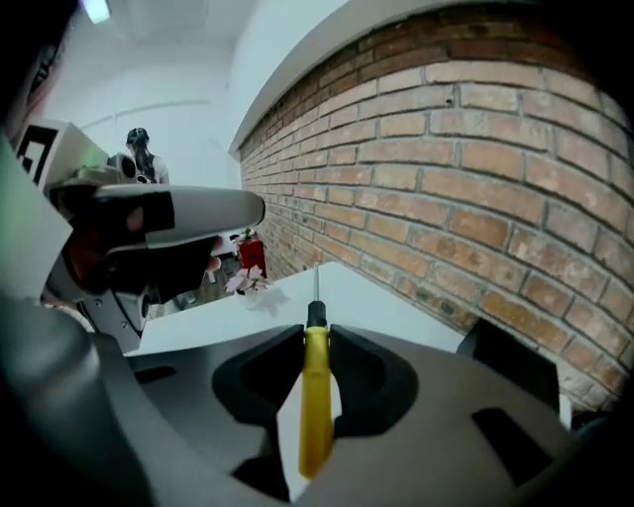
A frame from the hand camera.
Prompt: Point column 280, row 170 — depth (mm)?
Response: ~702 millimeters

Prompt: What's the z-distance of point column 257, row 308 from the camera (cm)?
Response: ~29.6 centimeters

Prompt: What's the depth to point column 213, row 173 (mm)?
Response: ~1437 millimeters

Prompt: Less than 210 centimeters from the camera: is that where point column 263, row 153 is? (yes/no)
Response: Yes

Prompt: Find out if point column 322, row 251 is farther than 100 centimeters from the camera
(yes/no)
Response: No

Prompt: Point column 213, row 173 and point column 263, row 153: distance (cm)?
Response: ~107.3 centimeters

